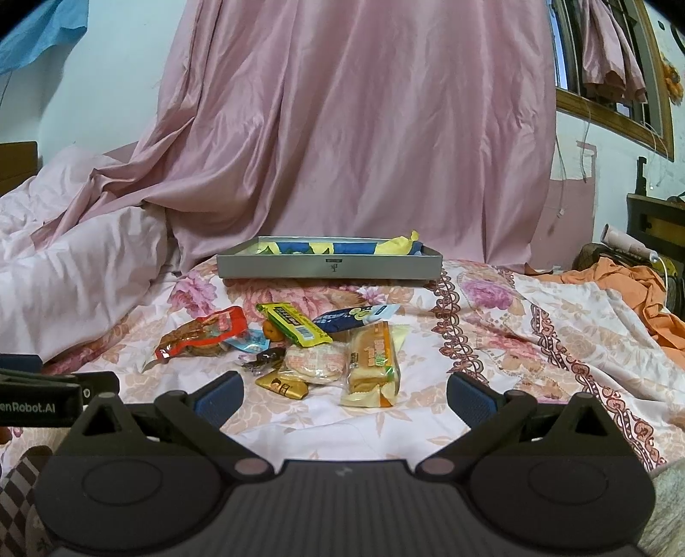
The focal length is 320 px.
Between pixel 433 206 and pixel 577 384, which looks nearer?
pixel 577 384

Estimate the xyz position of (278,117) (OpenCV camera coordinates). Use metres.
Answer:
(-0.154, -0.405, 0.622)

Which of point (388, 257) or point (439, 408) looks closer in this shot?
point (439, 408)

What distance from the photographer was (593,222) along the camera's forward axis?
813mm

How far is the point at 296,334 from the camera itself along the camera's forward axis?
38.6 centimetres

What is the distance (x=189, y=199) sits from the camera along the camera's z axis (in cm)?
53.6

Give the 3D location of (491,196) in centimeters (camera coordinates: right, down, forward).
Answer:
(39.4, -27.1, 76.4)

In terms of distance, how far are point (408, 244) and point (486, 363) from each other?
1.151ft

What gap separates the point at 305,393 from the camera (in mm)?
329

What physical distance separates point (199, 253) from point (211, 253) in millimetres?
29

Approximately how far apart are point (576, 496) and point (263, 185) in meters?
0.734

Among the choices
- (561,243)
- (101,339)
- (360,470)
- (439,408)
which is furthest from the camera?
(561,243)

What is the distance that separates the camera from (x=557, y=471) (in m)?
0.045

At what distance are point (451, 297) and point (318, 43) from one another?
64.2 centimetres

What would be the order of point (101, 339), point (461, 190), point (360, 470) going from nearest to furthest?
point (360, 470) → point (101, 339) → point (461, 190)

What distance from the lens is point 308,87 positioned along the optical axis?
2.019ft

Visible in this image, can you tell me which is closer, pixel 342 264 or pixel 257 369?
pixel 257 369

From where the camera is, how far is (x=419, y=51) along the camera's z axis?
577 millimetres

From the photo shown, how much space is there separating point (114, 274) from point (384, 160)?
619 millimetres

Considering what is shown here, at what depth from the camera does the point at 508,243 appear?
786 millimetres

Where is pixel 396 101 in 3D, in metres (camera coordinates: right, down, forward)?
(0.121, -0.464, 0.646)

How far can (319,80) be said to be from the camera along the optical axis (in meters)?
0.638

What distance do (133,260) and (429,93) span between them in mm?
727
